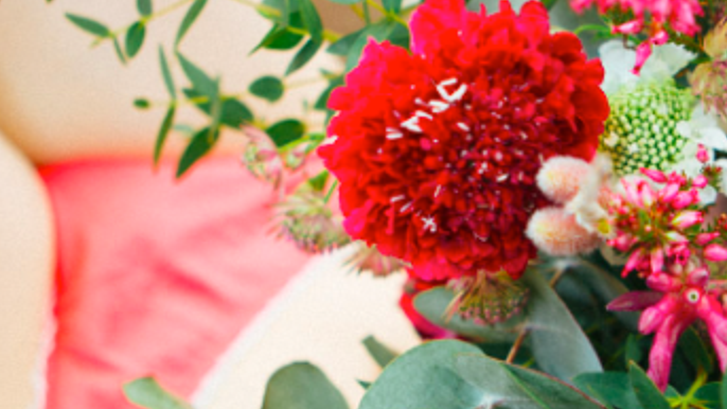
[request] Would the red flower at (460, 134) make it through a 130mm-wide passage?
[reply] Yes
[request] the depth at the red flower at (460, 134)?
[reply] 23cm
